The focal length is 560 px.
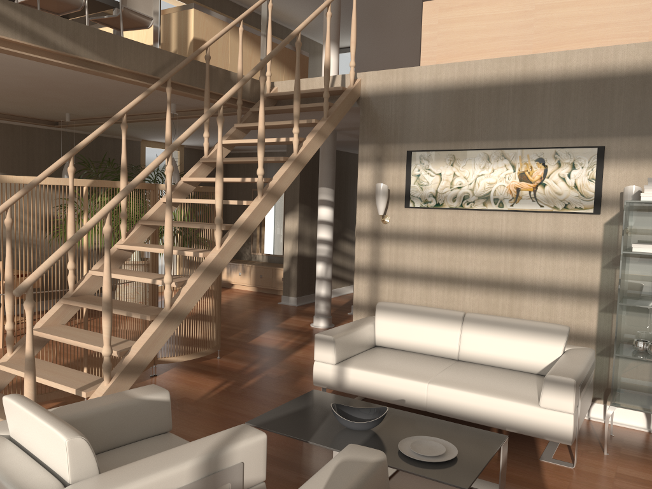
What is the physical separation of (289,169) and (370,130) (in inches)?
45.2

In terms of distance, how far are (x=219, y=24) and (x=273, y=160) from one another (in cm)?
293

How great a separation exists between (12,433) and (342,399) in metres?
1.90

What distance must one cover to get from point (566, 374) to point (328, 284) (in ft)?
12.8

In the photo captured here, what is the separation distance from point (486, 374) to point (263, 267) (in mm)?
5841

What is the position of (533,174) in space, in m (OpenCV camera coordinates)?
(1.58, -0.53, 4.31)

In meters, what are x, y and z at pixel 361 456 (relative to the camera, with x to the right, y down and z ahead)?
(0.13, 0.80, 2.13)

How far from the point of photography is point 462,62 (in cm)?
457

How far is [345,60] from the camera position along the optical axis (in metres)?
13.0

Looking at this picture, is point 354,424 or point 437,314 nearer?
point 354,424

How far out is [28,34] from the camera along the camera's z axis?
3565 millimetres

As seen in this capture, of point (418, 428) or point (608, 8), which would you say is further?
point (608, 8)

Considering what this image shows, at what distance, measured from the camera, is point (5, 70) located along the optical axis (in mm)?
4417

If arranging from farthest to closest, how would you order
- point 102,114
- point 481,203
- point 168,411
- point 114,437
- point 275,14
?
point 275,14, point 102,114, point 481,203, point 168,411, point 114,437

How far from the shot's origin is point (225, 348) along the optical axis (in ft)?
19.1

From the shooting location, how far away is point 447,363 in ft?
13.4

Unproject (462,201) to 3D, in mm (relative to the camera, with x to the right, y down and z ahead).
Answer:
(1115, -351, 4608)

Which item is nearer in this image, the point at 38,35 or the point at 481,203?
the point at 38,35

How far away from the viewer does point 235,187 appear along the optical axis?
1023 cm

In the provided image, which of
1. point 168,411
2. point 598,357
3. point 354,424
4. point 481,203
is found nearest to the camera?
point 168,411

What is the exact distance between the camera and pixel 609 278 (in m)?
4.07

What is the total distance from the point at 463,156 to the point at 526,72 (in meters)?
0.78

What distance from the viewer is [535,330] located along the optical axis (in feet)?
12.9
